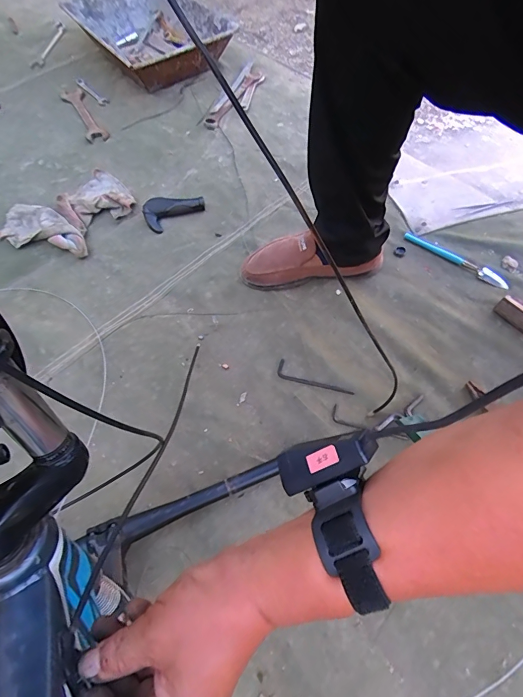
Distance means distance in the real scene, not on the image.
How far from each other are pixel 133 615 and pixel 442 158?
38.34 inches

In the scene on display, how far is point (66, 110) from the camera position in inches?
38.45

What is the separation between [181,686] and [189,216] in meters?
0.744

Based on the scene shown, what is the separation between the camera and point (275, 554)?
25.8 cm

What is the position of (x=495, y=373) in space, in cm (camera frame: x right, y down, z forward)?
(37.2, 4.0, 59.7)

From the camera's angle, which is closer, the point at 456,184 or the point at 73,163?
the point at 456,184

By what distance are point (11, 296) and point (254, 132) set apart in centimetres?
65.1

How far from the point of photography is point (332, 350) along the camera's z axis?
633mm

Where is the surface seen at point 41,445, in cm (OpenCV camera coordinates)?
(-13.7, 6.0, 25.1)

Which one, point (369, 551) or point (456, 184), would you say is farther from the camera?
point (456, 184)

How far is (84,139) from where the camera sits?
0.941m

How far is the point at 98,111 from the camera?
0.963 metres

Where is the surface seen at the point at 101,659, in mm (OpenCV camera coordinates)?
(-100, 197, 259)

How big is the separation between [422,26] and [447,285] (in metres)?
0.425

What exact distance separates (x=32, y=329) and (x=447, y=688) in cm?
77.1

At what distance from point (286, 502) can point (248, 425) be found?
12.0 centimetres

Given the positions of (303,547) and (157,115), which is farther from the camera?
(157,115)

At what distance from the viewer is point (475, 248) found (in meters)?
0.714

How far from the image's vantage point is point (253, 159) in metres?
0.866

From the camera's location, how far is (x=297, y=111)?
948mm

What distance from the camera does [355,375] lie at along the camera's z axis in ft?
1.989

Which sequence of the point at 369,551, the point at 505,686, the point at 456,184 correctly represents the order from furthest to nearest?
the point at 456,184
the point at 505,686
the point at 369,551

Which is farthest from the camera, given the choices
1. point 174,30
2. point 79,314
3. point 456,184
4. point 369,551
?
point 174,30
